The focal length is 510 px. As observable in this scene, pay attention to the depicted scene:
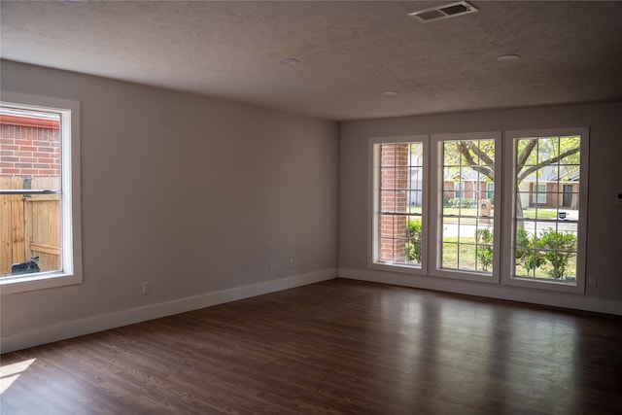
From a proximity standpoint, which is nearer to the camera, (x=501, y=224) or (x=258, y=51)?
(x=258, y=51)

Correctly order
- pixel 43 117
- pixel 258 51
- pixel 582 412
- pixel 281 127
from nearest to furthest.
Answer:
pixel 582 412 → pixel 258 51 → pixel 43 117 → pixel 281 127

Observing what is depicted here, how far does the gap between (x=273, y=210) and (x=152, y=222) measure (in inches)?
76.1

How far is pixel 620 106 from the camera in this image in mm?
5848

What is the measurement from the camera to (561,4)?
2.81 m

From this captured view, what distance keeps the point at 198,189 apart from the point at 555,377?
13.2 ft

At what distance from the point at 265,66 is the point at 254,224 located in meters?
2.72

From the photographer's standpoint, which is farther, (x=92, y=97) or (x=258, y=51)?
(x=92, y=97)

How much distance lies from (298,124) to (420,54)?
3.48 m

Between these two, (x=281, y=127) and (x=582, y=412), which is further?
(x=281, y=127)

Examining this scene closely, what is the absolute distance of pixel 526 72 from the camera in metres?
4.46

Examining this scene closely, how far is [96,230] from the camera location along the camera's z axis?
4.89 metres

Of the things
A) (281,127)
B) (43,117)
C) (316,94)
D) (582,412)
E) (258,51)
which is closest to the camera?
(582,412)

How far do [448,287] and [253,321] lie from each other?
3.00m

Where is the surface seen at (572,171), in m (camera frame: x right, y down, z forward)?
(3.21, -0.44, 6.23)

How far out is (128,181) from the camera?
5.15 metres

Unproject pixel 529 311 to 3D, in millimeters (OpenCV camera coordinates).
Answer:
(2549, 1215, 5941)

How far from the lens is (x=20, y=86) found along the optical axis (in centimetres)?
430

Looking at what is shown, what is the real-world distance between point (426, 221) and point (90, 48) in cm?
492

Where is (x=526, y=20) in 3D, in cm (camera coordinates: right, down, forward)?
(131, -114, 310)

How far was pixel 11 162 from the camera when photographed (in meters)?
4.40

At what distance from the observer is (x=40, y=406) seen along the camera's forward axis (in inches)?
129

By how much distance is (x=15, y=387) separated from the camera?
358 cm
